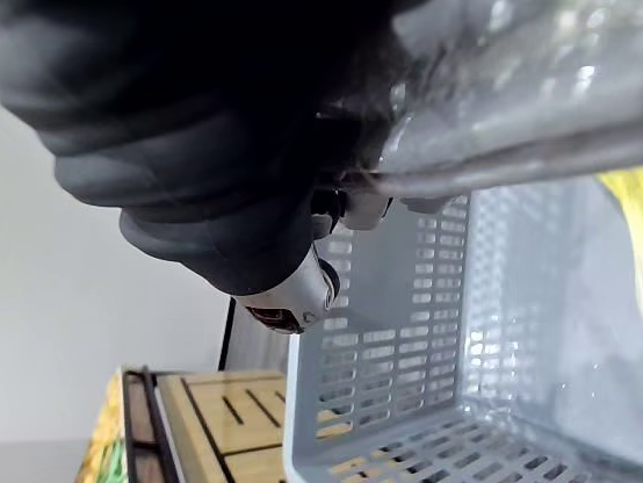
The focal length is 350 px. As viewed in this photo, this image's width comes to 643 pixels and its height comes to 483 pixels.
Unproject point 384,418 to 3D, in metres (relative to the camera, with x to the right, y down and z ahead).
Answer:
(0.051, 0.143, 0.276)

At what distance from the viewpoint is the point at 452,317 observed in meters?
0.330

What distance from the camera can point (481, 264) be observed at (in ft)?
1.062

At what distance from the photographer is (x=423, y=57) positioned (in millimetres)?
65

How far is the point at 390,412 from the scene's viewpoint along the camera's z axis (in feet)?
0.922

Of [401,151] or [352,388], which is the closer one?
[401,151]

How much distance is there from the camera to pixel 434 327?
31.7 cm

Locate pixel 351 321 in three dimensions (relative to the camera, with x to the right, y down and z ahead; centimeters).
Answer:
(2.2, 6.0, 26.2)

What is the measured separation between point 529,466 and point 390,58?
29.9 centimetres

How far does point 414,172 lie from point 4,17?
6.8 centimetres

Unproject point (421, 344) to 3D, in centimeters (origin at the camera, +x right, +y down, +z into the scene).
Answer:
(8.8, 9.1, 30.8)

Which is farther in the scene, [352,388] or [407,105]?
[352,388]

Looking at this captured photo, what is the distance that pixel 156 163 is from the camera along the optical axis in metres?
0.057

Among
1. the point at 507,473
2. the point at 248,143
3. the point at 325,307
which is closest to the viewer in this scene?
the point at 248,143

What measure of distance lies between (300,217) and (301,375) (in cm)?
18.4

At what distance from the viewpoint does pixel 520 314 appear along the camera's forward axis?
291 millimetres

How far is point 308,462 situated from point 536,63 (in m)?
0.254

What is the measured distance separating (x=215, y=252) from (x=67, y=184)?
30mm

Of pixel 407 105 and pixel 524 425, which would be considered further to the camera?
pixel 524 425

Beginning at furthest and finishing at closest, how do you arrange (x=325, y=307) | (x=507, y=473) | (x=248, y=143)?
(x=507, y=473) > (x=325, y=307) > (x=248, y=143)

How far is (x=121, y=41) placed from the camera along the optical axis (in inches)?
1.78

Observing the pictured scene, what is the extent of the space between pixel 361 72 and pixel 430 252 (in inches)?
10.14

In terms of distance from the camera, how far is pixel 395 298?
0.954 ft
